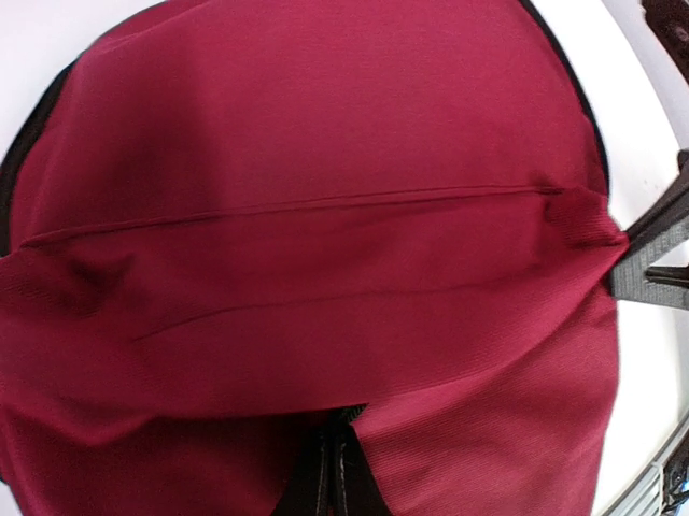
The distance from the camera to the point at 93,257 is 0.102 m.
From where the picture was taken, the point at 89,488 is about 0.083 m away.
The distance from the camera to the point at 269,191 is 0.119 m.
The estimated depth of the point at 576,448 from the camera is 0.102 m.
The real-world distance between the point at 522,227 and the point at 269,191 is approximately 0.093 m.
